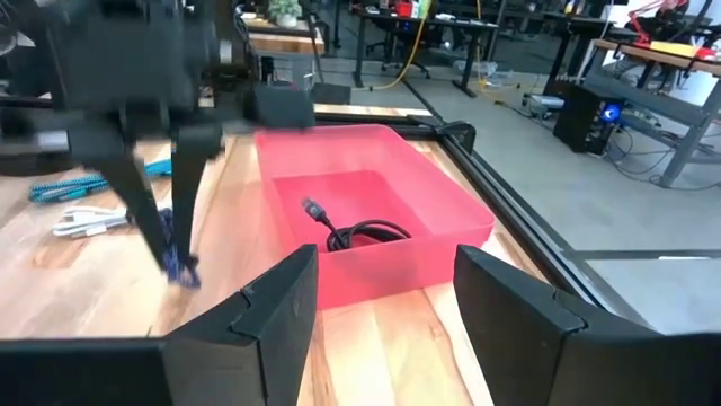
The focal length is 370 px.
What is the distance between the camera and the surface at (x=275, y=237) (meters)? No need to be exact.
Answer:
0.39 meters
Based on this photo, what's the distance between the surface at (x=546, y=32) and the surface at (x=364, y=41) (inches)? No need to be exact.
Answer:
90 inches
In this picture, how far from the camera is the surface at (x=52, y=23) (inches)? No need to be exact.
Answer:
6 inches
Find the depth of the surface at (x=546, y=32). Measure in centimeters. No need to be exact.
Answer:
457 centimeters
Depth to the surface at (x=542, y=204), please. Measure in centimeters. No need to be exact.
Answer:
222 centimeters
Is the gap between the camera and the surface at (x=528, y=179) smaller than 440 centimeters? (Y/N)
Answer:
Y
